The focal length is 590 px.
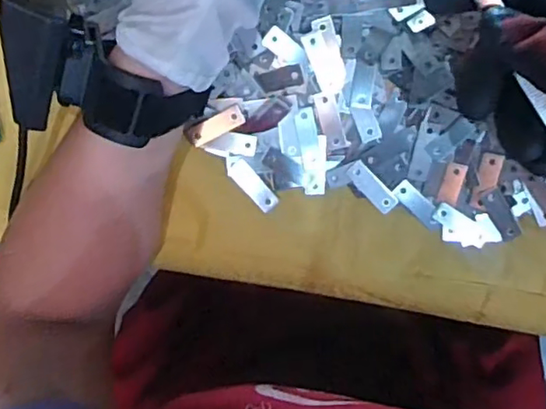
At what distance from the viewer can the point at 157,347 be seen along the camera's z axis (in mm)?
499

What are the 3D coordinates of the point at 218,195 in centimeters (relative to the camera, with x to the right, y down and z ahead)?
(-3.3, -0.5, 35.9)

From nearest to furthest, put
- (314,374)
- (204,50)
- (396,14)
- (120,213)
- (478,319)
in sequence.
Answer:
(204,50), (120,213), (396,14), (478,319), (314,374)

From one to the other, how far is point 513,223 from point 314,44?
0.160 m

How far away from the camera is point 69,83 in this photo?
0.930 feet

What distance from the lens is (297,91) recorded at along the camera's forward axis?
0.343m

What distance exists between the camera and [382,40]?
336mm

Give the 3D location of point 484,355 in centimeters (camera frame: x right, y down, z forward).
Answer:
(16.7, 12.0, 47.1)

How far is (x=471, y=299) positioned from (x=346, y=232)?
8.8 cm

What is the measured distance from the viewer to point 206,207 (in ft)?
1.184

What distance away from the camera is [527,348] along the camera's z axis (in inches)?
18.44

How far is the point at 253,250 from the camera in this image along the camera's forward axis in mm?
366

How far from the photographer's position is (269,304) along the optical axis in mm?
493

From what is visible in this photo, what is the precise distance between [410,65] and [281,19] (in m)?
0.078

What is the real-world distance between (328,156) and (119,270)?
0.456 feet

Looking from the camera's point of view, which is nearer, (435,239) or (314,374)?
(435,239)

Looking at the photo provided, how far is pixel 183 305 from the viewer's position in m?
0.503

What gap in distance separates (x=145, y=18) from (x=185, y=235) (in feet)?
0.494

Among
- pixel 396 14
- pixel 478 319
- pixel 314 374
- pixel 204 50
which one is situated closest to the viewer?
pixel 204 50

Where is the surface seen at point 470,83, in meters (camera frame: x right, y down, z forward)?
(0.094, -0.058, 0.284)

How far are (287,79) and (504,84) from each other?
11.8cm

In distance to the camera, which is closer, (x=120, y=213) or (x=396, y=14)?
(x=120, y=213)

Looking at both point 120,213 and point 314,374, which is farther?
point 314,374
